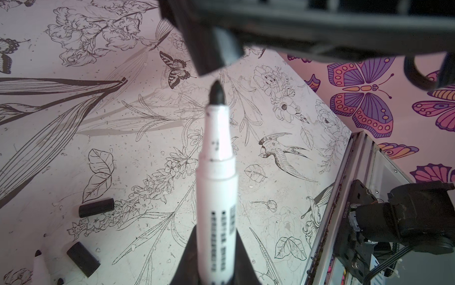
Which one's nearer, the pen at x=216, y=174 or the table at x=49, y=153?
the pen
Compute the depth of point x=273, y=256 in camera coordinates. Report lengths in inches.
11.0 inches
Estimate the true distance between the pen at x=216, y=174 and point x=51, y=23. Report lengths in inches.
16.1 inches
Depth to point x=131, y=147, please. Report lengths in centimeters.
24.2 centimeters
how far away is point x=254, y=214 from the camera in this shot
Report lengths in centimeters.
29.1 centimeters
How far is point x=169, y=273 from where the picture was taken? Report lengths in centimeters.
20.6 centimeters
